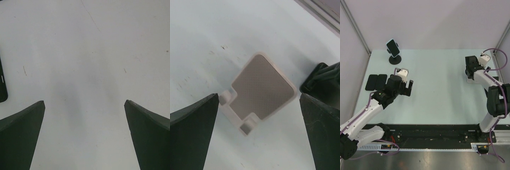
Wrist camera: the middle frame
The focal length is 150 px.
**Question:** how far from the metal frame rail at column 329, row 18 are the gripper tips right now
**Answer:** 27.0 cm

